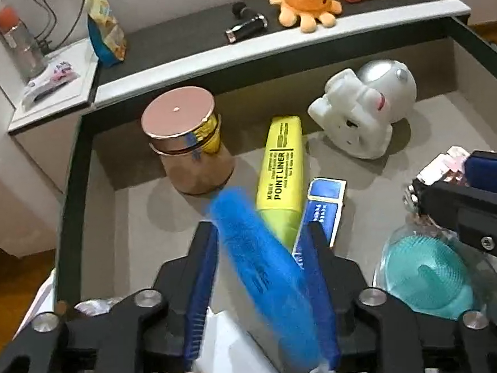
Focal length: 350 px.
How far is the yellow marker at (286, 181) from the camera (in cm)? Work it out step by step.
Actual span: about 2.8 cm
Opposite edges: (258, 177), (305, 185)
Span in the image = sqrt((305 - 258)^2 + (185 - 177)^2) = 48 px
Depth = focal length * actual span / span in the image = 350 * 2.8 / 48 = 20.4 cm
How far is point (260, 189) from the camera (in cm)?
19.4
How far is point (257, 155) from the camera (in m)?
0.228
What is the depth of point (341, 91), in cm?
18.5
